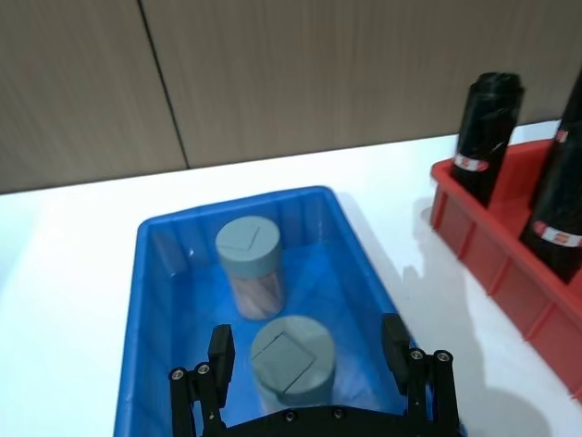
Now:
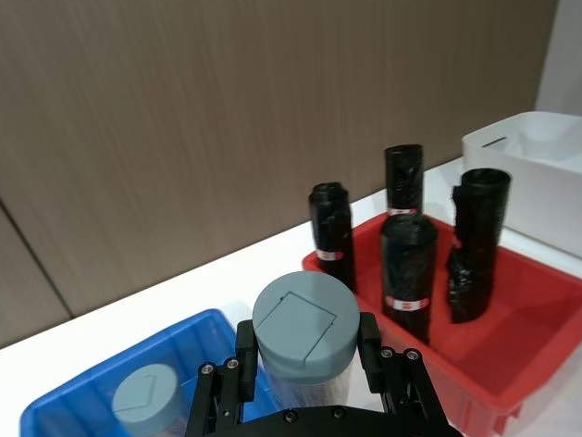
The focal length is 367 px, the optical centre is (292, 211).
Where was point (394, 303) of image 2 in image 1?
[545, 231]
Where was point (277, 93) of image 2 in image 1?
out of view
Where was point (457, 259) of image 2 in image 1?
out of view
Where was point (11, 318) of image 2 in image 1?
[139, 153]
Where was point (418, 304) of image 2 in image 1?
[578, 240]
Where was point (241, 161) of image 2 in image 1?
[388, 45]
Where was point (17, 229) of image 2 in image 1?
[157, 65]
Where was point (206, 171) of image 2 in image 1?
[347, 48]
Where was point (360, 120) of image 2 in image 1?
[549, 23]
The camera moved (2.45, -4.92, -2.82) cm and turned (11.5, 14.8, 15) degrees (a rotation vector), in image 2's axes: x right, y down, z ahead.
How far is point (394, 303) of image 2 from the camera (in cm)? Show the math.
Same point in image 1: (545, 231)
Lens distortion: small
Without the rotation = (545, 231) rotated by (-11.5, -14.8, -15) degrees = (433, 251)
Shift in y = 251 - 303 = -52 px
Pixels from centre = 251 - 211 = 40 px
Depth = (focal length * move down - pixels from centre * move ahead) / shift = (367 * (-4.92) - 40 * (-2.82)) / (-52) = (-1805.64 - (-112.8)) / (-52) = -1692.84 / (-52) = 32.6 cm
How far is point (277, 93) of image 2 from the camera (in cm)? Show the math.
Same point in image 1: out of view, so can't triangulate
Depth: about 51.4 cm
